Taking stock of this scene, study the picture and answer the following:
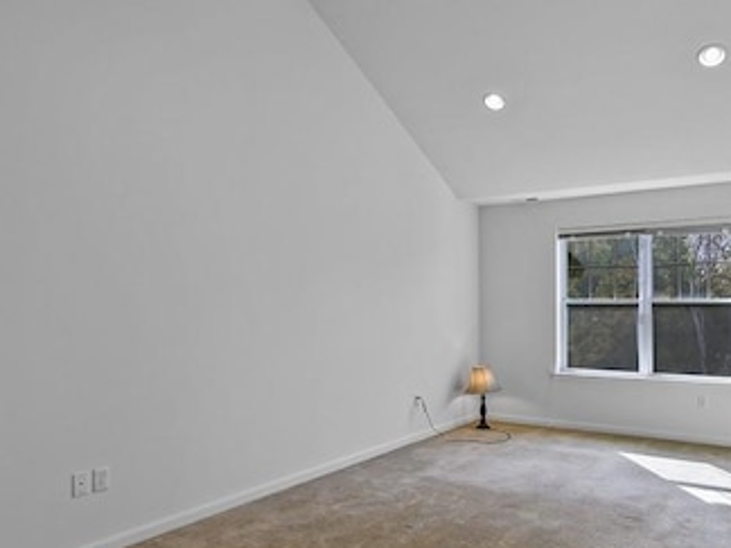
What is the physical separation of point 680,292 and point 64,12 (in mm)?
4955

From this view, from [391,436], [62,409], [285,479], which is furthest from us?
[391,436]

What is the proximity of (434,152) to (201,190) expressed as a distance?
243 centimetres

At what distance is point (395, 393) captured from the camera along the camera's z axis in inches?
218

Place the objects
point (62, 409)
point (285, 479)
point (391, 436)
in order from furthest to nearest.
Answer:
point (391, 436) > point (285, 479) > point (62, 409)

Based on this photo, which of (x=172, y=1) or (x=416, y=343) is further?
(x=416, y=343)

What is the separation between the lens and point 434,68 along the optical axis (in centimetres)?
488

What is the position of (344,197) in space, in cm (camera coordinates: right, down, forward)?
(-13, -56, 508)

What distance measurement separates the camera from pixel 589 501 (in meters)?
3.93

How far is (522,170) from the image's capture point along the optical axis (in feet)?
18.5

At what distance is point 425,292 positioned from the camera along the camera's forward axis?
5.95 m

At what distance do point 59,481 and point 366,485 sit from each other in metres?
1.89

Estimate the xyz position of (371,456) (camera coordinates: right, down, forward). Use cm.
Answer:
(7, 145, 522)

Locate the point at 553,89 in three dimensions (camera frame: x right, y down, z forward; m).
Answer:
(1.35, -1.30, 4.62)

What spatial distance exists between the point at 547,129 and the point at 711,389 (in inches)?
105

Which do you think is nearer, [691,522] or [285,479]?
[691,522]

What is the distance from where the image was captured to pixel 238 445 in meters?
4.24

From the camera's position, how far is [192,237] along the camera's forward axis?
405cm

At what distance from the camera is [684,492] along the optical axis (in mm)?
3992

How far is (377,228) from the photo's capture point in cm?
540

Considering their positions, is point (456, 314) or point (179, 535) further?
point (456, 314)

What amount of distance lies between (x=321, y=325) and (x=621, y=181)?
2.80m

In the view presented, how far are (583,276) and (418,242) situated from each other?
1716 millimetres
